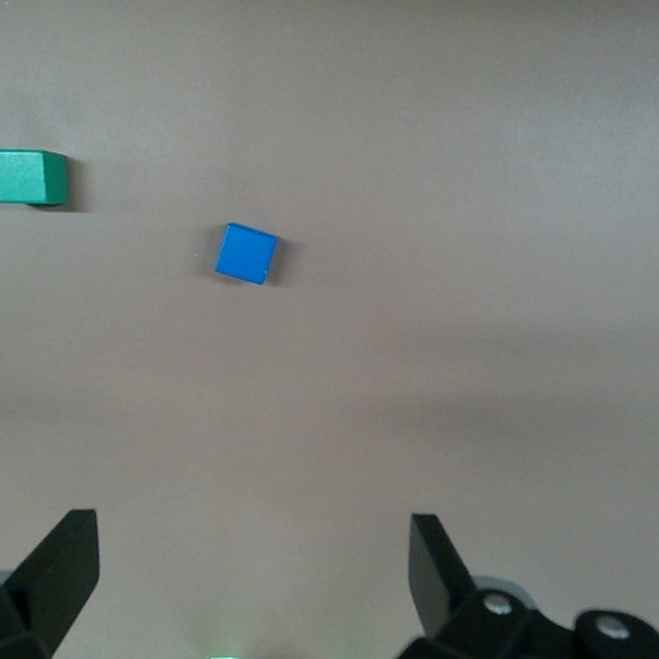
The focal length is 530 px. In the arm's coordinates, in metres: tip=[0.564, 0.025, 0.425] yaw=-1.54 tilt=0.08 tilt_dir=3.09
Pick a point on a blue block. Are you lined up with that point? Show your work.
Blue block: pixel (249, 254)
Where the gripper would land: (283, 309)
Error right in the image ≈ -0.032 m
Error up in the image ≈ 0.062 m
Image right, in the arm's axes = (cos(yaw), sin(yaw)) = (cos(-1.54), sin(-1.54)) = (0.031, -1.000)
Image up, in the arm's axes = (-sin(yaw), cos(yaw)) = (1.000, 0.031)
Move = error right × image right + error up × image up = -0.032 × (0.031, -1.000) + 0.062 × (1.000, 0.031) = (0.061, 0.034) m
Goal = tip + move = (0.564, 0.025) + (0.061, 0.034) = (0.625, 0.059) m
Length of the move = √(0.061² + 0.034²) = 0.070 m
Lined up (within 0.02 m)? 0.070 ≥ 0.02, so no
